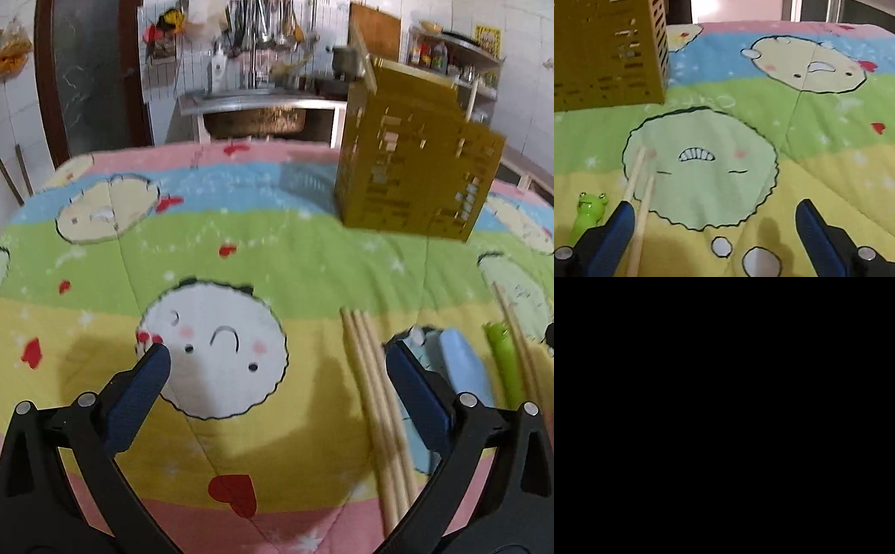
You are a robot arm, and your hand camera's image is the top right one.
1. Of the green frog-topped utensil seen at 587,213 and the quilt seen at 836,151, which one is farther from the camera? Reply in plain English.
My answer is the quilt.
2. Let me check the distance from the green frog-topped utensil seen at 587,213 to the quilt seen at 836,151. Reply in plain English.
That's roughly 7.2 in.
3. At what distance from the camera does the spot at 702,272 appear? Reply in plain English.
About 4.9 in from the camera.
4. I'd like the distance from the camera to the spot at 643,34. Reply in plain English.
Looks like 7.8 in.
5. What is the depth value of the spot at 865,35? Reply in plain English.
14.4 in or so.
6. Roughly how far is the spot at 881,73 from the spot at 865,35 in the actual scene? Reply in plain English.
It's about 5.8 in.
